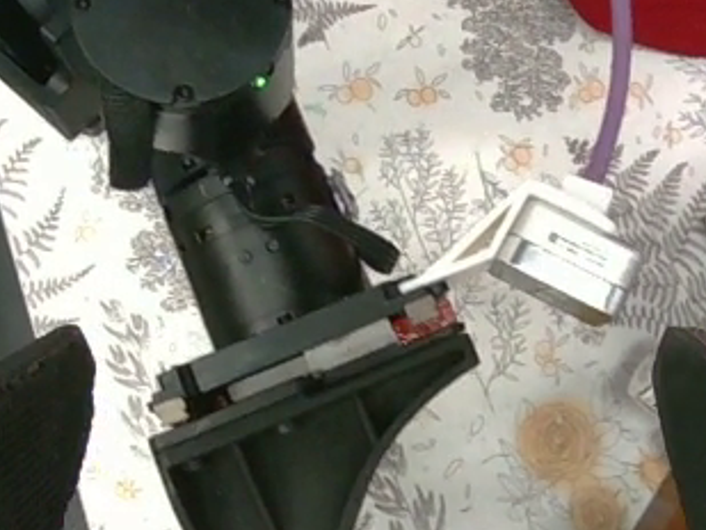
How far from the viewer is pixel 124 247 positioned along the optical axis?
50.6 cm

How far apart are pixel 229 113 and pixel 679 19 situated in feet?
1.23

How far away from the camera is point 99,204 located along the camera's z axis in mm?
508

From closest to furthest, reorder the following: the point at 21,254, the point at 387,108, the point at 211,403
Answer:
1. the point at 211,403
2. the point at 21,254
3. the point at 387,108

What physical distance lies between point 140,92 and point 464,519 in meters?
0.32

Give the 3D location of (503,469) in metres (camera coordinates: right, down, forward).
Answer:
(0.077, 0.104, 0.509)

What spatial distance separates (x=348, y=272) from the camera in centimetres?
31.4

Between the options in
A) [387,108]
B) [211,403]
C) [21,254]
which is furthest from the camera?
[387,108]

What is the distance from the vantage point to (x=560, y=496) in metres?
0.51

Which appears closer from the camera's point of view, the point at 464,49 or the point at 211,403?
the point at 211,403

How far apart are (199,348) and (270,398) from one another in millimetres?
214

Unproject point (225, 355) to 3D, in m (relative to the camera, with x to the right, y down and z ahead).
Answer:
(-0.038, 0.027, 0.297)

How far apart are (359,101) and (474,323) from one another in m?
0.13

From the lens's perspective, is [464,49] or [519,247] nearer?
[519,247]

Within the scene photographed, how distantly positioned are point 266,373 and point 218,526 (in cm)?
4.8

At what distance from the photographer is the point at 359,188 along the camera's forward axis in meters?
0.53

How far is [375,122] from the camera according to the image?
0.53 metres

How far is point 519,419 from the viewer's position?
1.686ft

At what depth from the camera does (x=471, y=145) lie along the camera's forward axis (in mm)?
536

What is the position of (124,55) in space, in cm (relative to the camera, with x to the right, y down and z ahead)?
(-5.8, -5.3, 25.1)

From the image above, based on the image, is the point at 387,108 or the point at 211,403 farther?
the point at 387,108

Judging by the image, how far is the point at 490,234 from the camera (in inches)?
11.81
